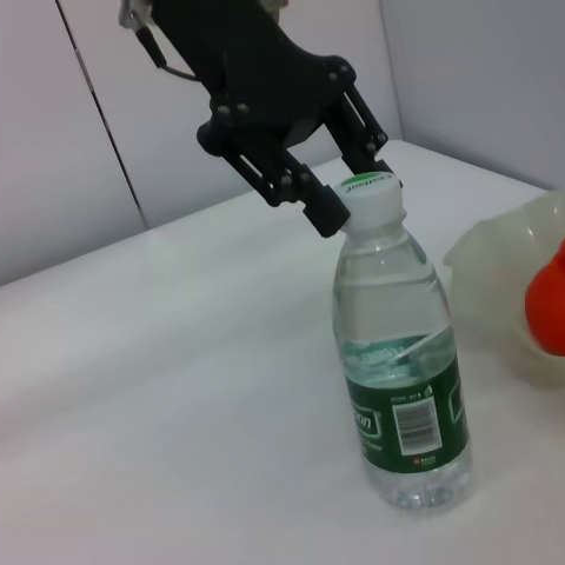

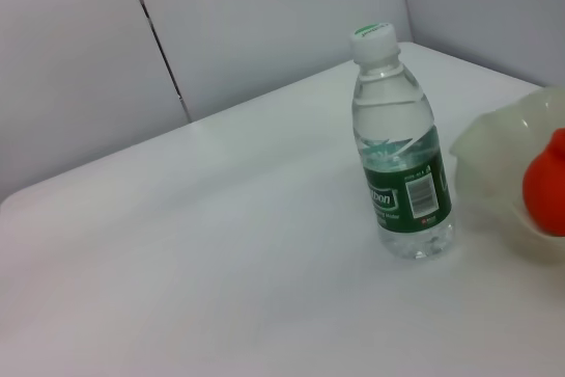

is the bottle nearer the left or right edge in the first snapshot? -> right
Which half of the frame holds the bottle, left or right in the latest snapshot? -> right
